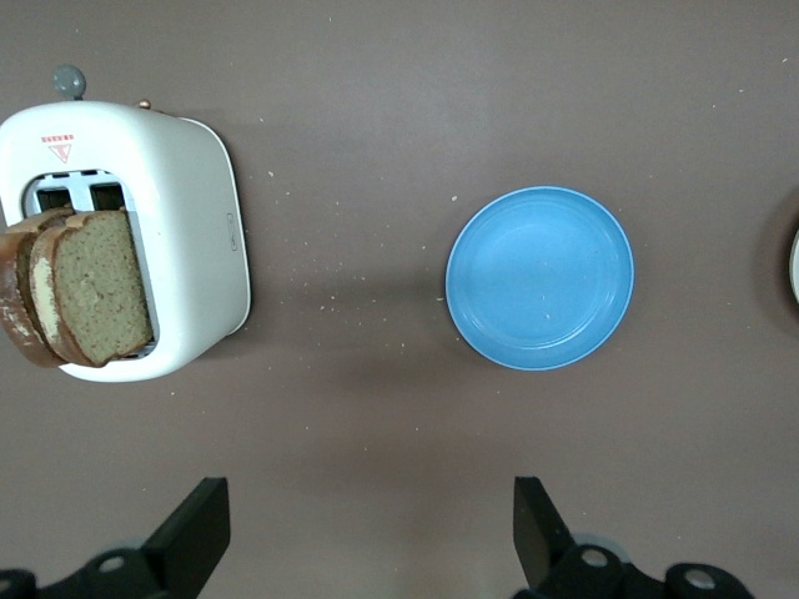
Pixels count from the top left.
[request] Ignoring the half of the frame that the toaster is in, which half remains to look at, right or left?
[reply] right
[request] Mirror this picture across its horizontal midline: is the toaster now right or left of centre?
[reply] left
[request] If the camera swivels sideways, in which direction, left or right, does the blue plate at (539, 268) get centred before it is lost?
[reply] right
